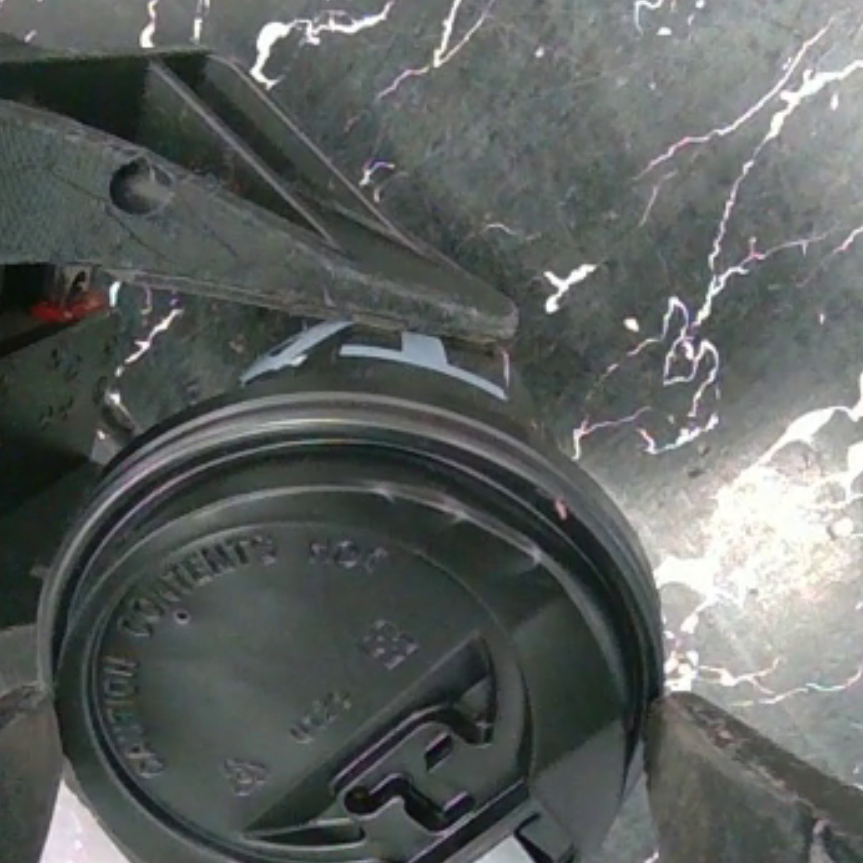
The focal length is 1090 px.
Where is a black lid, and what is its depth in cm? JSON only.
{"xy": [352, 602], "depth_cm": 13.5}
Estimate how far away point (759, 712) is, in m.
0.292
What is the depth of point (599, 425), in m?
0.282
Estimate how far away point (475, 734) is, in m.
0.143
